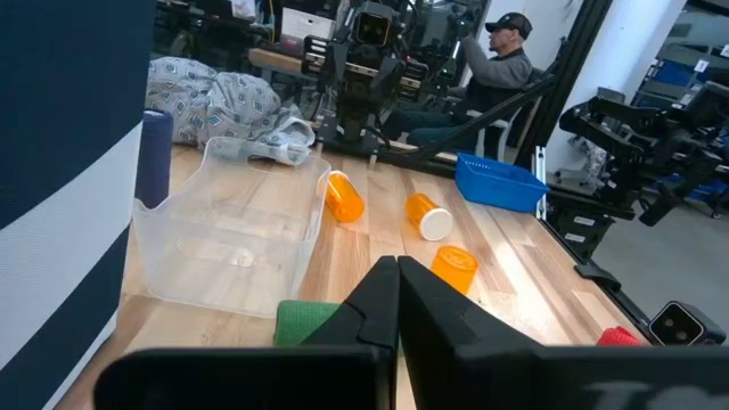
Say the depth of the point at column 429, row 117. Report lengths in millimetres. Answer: 2417 millimetres
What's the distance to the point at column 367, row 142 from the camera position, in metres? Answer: 0.752 metres
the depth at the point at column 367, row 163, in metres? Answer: 0.746 metres
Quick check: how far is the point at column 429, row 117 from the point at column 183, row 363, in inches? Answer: 98.3 inches
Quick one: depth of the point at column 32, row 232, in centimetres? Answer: 13.1 centimetres
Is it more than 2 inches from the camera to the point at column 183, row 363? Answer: No
